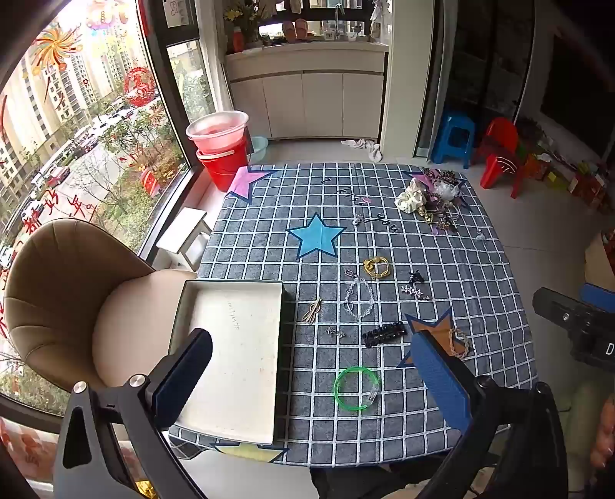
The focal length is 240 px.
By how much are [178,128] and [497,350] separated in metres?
1.786

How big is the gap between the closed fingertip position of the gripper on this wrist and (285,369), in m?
0.290

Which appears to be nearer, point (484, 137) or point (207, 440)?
point (207, 440)

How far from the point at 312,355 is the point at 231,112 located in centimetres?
153.4

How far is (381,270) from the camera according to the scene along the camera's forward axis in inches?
18.54

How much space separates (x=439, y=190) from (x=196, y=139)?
1.267 metres

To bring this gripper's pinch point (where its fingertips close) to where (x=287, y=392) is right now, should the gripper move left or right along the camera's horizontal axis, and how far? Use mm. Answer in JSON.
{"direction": "left", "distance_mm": 38}

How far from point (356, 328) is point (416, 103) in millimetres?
1611

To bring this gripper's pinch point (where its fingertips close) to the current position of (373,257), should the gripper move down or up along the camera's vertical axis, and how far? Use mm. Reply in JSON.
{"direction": "up", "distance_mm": 45}

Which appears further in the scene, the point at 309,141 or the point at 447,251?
the point at 309,141

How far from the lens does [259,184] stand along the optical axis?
65.0cm

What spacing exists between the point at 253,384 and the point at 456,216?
62.1 centimetres

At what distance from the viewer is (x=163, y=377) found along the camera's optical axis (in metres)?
0.069

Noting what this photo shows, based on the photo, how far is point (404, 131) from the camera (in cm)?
145.4

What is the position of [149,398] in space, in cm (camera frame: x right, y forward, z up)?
(-5.7, 5.9, -4.8)

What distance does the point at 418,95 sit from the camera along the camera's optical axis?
3.886 ft

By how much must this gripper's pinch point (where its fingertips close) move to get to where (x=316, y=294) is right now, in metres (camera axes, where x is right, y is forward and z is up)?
(0.011, 0.322, -0.025)

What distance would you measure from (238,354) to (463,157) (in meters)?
2.043

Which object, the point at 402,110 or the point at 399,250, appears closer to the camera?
the point at 399,250

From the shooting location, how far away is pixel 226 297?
1.486 ft

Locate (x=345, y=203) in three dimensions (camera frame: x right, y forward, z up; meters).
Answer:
(0.089, 0.585, 0.151)

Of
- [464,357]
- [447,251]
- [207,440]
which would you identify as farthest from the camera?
[447,251]

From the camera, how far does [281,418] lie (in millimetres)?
328

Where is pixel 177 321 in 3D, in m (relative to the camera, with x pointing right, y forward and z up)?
(-0.255, 0.397, -0.114)

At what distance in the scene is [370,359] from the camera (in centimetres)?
37.7

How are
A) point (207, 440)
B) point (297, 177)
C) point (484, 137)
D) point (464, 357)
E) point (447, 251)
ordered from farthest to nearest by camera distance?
point (484, 137), point (297, 177), point (447, 251), point (464, 357), point (207, 440)

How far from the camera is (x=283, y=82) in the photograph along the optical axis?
52.04 inches
